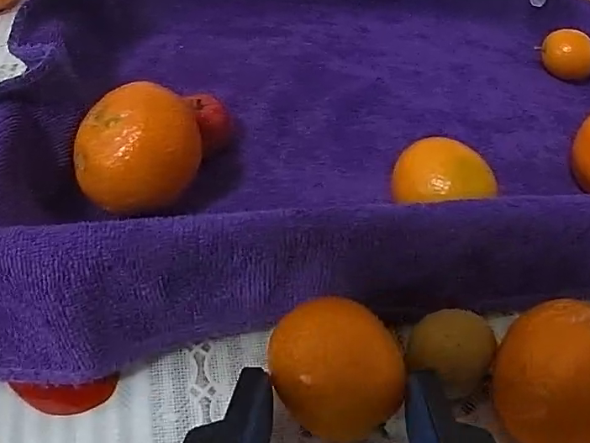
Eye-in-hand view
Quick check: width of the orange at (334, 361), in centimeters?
About 2.9 cm.

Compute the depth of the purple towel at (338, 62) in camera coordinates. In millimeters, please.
About 241 mm.

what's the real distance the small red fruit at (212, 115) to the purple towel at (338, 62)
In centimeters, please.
About 9.4 cm.

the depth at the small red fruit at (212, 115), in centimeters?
About 17.2 cm.

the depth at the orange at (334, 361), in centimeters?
About 10.8 cm.

